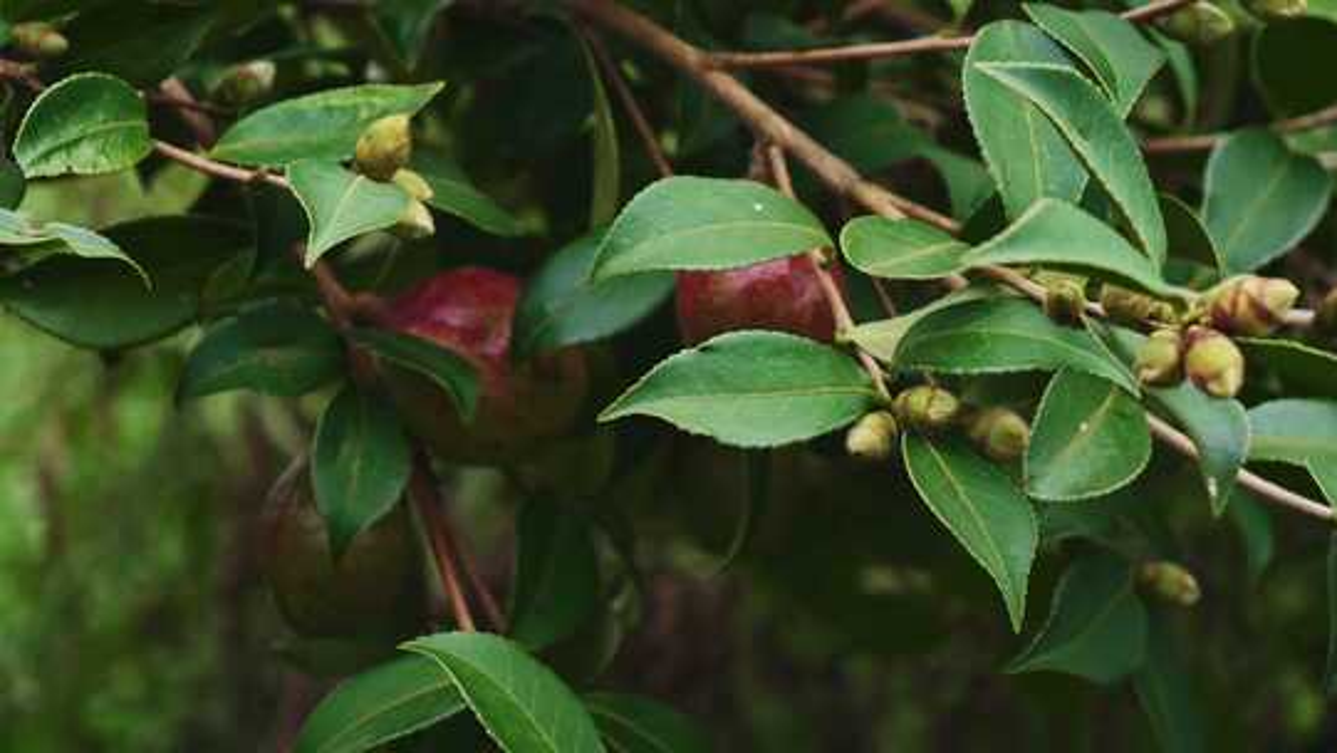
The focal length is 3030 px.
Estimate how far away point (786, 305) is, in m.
0.791
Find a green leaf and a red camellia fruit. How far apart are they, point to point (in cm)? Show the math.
Green leaf: pixel (751, 390), depth ≈ 71.4 cm
Red camellia fruit: pixel (498, 377), depth ≈ 85.8 cm
Difference across the image ≈ 6.8 cm
Depth difference = 85.8 - 71.4 = 14.4 cm
Straight-line distance = √(difference across the image² + depth difference²) = √(6.8² + 14.4²) = 15.9 cm
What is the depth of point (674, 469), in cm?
115.4
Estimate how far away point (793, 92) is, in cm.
99.1
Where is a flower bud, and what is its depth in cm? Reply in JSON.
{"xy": [1251, 305], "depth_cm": 66.1}
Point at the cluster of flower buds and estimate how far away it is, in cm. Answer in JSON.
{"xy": [1192, 360], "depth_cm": 66.2}
